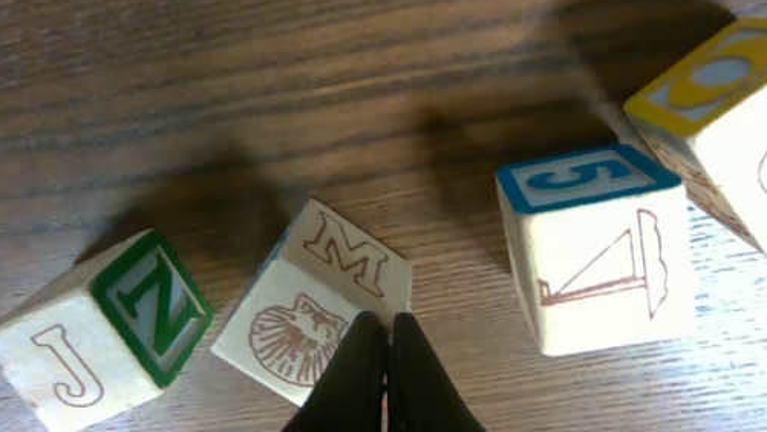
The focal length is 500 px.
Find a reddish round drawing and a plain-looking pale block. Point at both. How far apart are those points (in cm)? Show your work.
Reddish round drawing: at (297, 333), depth ≈ 9.8 cm
Plain-looking pale block: at (92, 345), depth ≈ 10.2 cm
Offset in the image plane ≈ 4.3 cm
Depth offset = 10.2 - 9.8 = 0.4 cm
Straight-line distance = √(offset in the image plane² + depth offset²) = √(4.3² + 0.4²) = 4.3 cm
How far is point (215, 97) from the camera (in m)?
0.117
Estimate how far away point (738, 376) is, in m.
0.128
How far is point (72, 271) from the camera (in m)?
0.123
